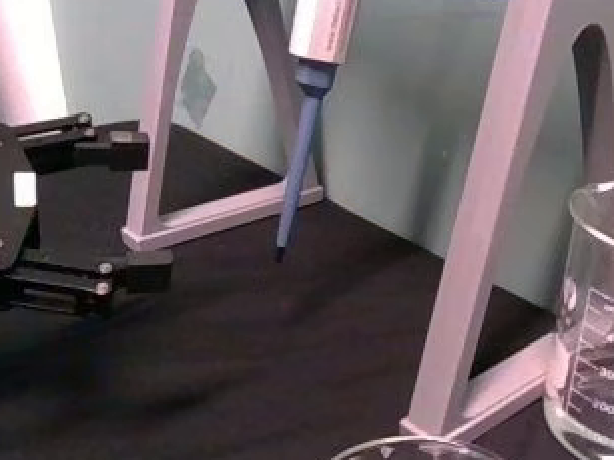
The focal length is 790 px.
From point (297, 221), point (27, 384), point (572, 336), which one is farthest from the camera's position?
point (297, 221)

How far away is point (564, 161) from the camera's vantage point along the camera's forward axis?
457mm

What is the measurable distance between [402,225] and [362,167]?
0.058 m

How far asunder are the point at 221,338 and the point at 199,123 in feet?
1.240

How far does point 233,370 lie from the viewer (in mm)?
434

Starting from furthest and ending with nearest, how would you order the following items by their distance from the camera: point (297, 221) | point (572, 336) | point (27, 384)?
point (297, 221), point (27, 384), point (572, 336)

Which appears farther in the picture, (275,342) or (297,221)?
(297,221)

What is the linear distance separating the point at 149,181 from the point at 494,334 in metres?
0.252

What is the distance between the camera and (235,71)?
72.8cm

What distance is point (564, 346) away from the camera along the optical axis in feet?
1.170

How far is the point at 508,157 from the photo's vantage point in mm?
322

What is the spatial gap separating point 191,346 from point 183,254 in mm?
120

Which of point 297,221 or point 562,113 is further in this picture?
point 297,221

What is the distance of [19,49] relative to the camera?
1035 mm

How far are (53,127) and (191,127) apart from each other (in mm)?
445

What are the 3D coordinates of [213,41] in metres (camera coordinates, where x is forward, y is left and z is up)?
(0.745, 0.084, 0.172)

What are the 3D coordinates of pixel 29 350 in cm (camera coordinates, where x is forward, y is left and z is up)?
(45.3, 15.5, -6.8)

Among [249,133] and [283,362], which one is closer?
[283,362]

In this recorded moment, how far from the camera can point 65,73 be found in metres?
1.063

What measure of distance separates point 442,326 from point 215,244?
0.257m

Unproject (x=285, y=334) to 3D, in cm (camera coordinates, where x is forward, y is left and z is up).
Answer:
(46.6, 1.2, -6.2)

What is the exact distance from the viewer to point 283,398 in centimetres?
40.9

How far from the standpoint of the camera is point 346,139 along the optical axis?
61.7cm
